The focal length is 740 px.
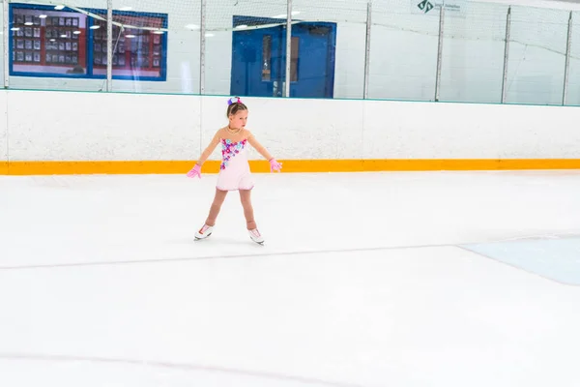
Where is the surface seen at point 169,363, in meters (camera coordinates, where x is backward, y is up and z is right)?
(-2.40, -0.55, -0.39)

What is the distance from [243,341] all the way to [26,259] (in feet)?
5.91

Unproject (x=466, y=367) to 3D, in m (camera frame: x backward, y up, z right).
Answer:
(-2.47, -0.58, 0.59)

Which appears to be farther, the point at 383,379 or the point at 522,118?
the point at 522,118

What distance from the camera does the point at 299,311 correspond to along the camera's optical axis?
10.1 feet

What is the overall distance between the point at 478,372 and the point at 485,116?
7987mm

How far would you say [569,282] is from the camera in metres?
3.69

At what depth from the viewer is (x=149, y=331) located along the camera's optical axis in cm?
273

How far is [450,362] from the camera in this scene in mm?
2508

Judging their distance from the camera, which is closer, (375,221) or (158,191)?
(375,221)

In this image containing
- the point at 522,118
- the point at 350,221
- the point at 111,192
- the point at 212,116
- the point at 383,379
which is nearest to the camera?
the point at 383,379

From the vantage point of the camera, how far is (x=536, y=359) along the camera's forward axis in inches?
101

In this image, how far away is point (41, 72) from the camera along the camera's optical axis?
29.6 feet

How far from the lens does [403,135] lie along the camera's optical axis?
374 inches

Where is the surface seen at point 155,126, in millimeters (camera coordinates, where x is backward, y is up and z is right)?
(-8438, 766, -1537)

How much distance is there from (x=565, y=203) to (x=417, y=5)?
17.2 feet

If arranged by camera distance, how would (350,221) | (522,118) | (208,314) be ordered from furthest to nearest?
(522,118)
(350,221)
(208,314)

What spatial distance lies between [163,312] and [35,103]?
5616mm

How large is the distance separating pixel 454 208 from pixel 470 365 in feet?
12.9

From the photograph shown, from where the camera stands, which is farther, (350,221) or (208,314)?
(350,221)

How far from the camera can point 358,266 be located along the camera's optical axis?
398 cm

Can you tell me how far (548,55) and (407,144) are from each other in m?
3.48

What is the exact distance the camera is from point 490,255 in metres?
4.32
